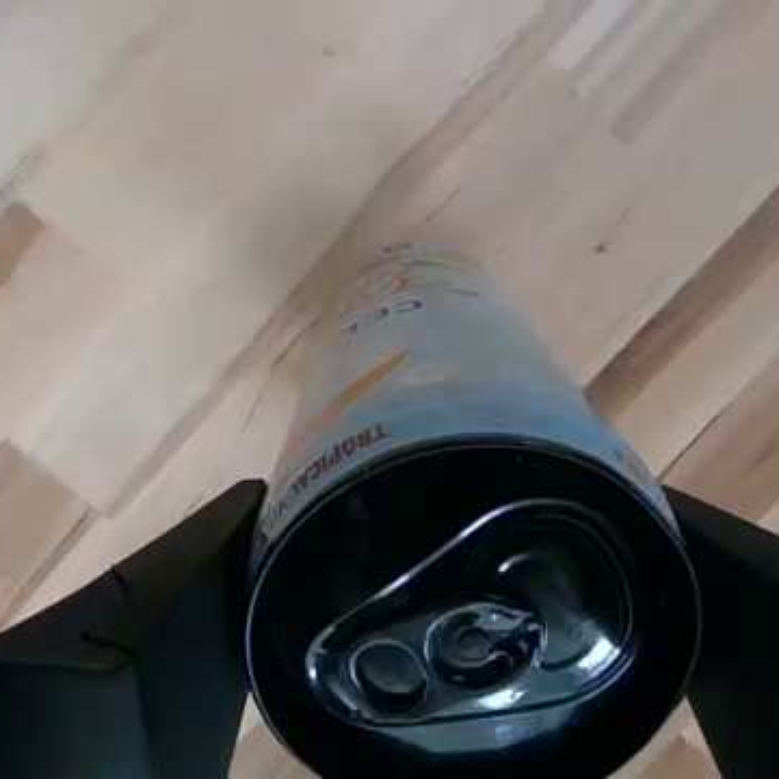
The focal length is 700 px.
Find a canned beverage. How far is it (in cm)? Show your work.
Pixel: (474, 604)
Edges: (265, 510), (669, 510)
Span in pixels = 669 - 265 = 404 px
True span: about 4.7 cm
Depth = focal length * true span / span in pixels = 700 * 4.7 / 404 = 8.1 cm
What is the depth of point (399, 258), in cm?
23.0
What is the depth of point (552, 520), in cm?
7.9
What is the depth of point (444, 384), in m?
0.088
